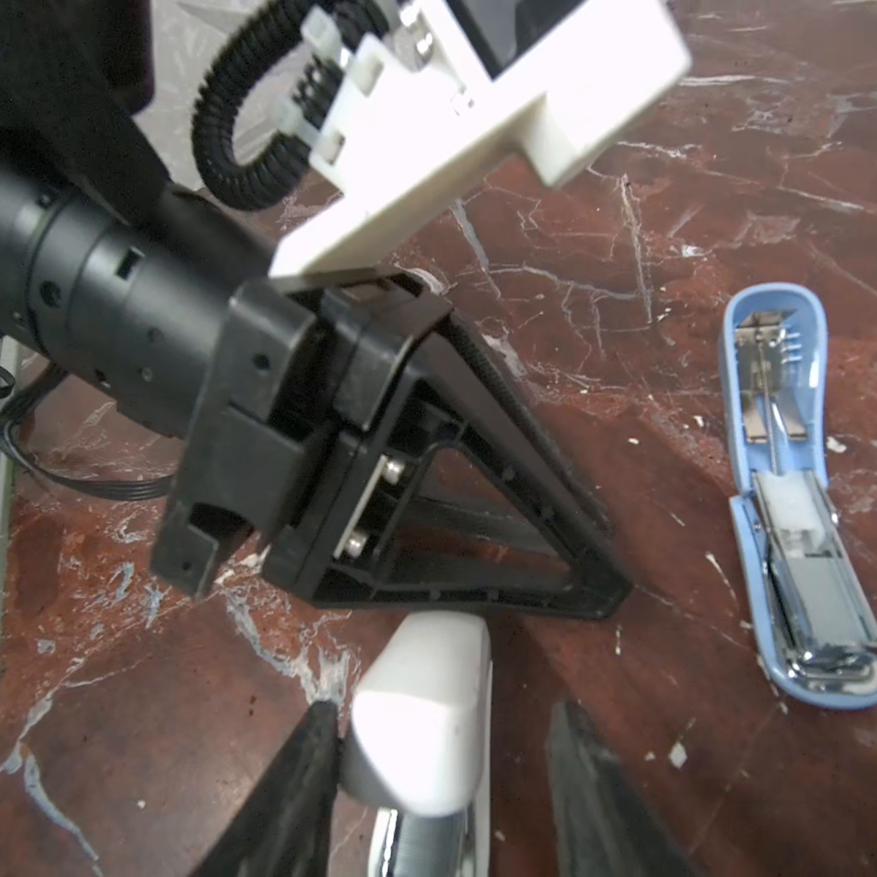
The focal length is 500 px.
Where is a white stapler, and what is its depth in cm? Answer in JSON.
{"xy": [427, 666], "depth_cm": 9.7}
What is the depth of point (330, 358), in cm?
9.7
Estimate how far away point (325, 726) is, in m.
0.085
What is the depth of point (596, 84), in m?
0.090
